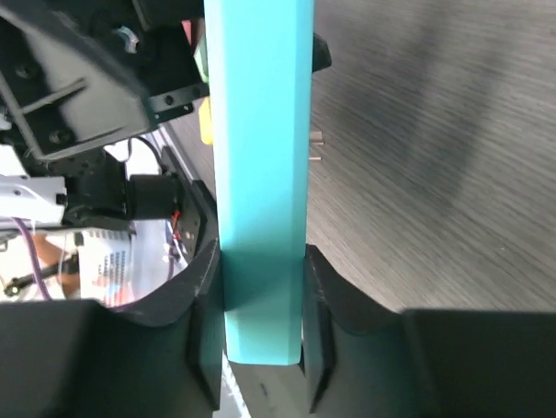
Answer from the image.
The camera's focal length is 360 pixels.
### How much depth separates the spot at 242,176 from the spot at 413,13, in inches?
2.4 inches.

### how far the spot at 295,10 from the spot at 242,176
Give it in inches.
1.9 inches.

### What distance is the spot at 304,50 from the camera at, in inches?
3.9 inches.

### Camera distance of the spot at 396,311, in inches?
7.4 inches.

